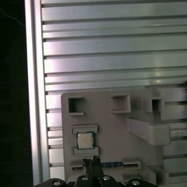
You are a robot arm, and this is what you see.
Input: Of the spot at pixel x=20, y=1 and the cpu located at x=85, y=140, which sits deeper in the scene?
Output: the spot at pixel x=20, y=1
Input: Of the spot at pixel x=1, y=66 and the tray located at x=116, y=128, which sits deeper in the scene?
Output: the spot at pixel x=1, y=66
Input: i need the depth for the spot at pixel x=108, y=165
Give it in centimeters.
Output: approximately 35.0 cm
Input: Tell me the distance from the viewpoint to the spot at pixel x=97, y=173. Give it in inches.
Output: approximately 5.0 in
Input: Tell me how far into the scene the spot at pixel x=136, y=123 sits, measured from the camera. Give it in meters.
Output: approximately 0.318 m
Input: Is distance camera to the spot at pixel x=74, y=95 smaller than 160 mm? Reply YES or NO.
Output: NO
